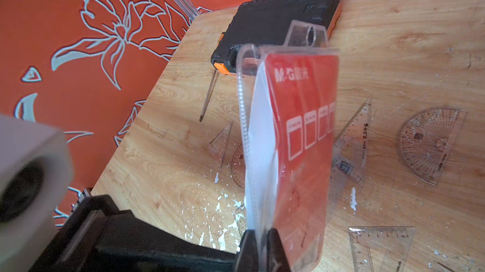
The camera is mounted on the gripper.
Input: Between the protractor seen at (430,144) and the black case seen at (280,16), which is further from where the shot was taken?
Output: The black case
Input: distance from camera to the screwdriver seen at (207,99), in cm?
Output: 52.9 cm
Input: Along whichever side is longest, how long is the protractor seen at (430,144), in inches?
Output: 3.6 in
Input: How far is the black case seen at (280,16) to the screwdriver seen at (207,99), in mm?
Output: 261 mm
